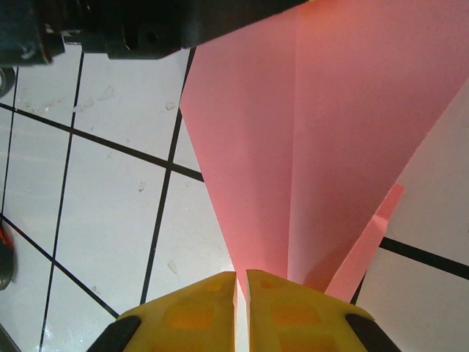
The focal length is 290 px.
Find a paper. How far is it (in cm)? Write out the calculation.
Location: (308, 147)
Edge pixels: (206, 184), (451, 100)
Size in the image = √((451 - 206)² + (184 - 100)²) = 259 px
Physical size ≈ 9.8 cm
Distance from the camera = focal length × physical size / size in the image = 290 × 9.8 / 259 = 11.0 cm
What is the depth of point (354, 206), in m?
0.10
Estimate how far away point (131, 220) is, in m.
0.17
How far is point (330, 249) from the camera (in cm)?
10.7
